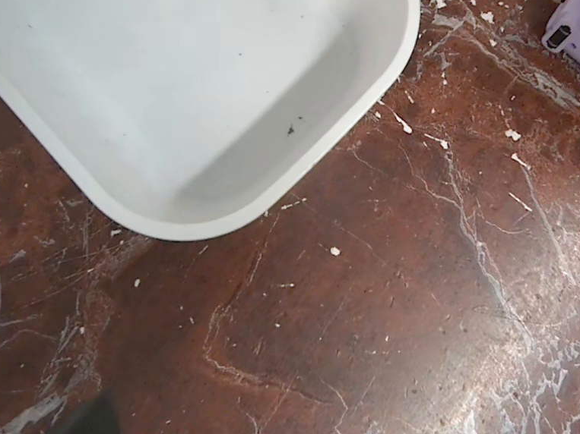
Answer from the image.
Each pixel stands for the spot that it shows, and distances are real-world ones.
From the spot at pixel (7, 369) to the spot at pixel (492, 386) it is 9.2 inches.
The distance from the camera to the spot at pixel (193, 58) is 10.8 inches.
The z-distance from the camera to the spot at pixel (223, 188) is 10.6 inches.
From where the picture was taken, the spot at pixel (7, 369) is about 10.7 inches away.
